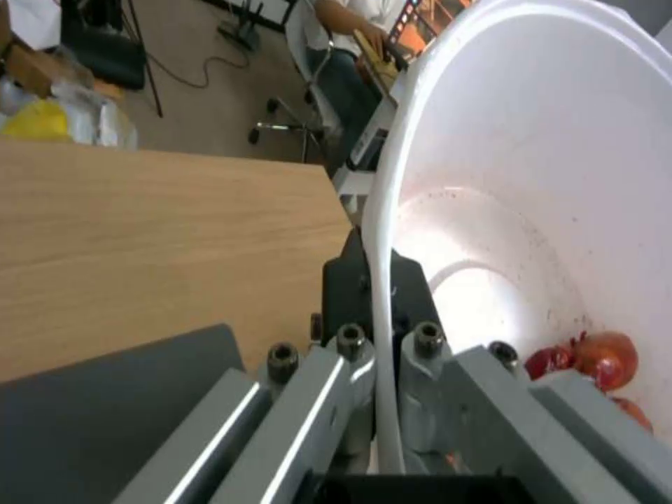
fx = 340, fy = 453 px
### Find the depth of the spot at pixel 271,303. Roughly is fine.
Roughly 54 centimeters

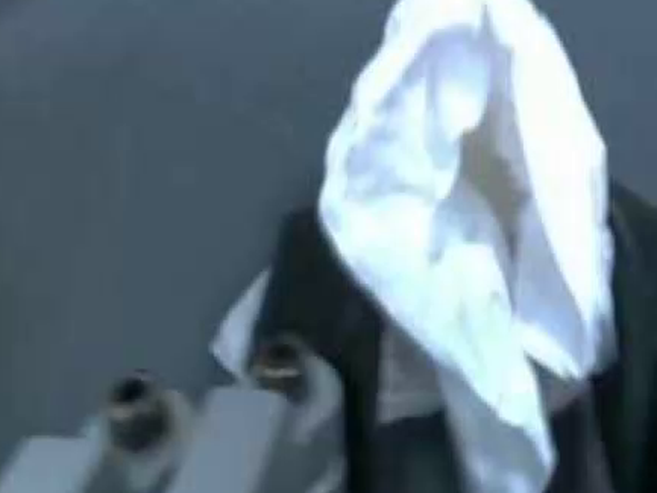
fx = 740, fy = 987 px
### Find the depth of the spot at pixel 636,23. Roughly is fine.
Roughly 17 centimeters

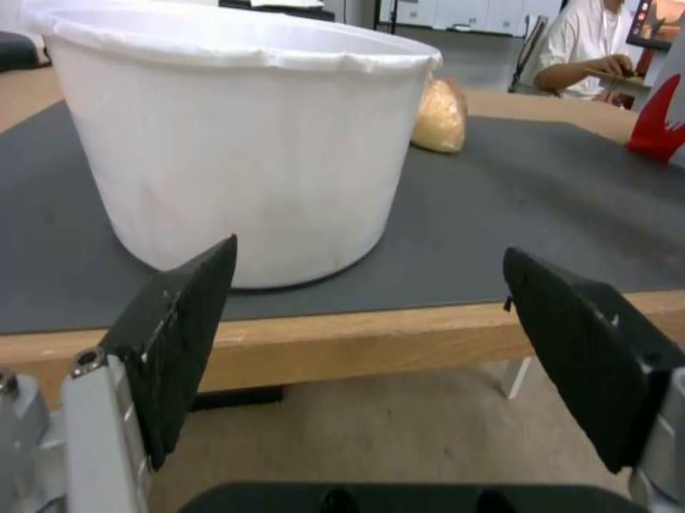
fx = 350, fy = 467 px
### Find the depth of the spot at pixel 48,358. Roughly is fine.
Roughly 16 centimeters

